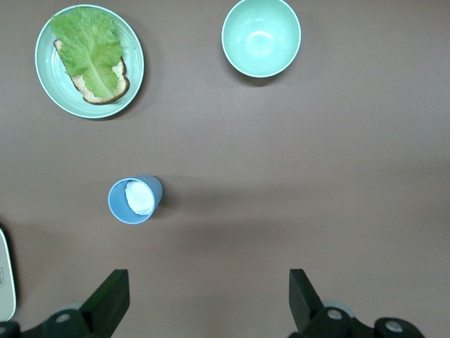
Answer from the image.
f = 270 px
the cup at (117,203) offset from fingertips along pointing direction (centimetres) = 32.4
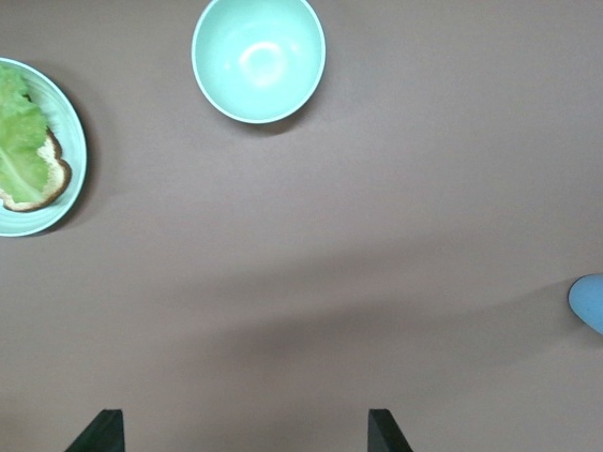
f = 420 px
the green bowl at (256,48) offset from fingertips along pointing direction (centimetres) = 30.8
